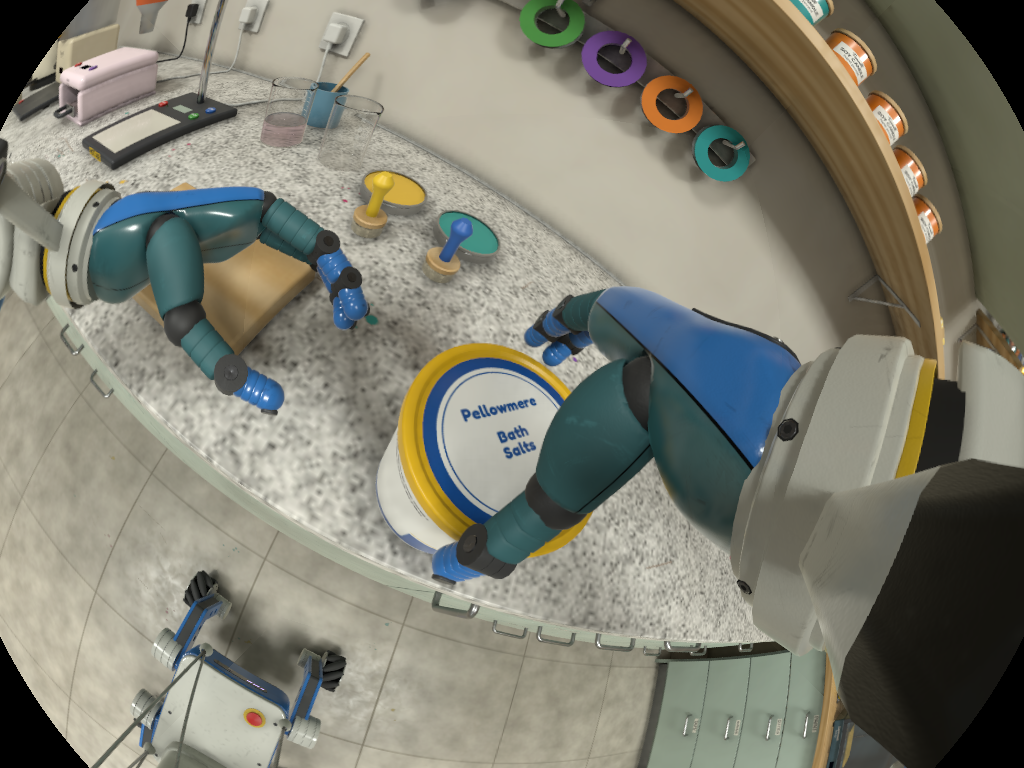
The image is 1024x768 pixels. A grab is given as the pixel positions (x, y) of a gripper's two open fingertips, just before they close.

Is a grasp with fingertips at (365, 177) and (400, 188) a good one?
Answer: No

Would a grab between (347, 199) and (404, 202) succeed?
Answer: Yes

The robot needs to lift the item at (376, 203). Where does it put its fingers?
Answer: [[357, 193], [395, 204]]

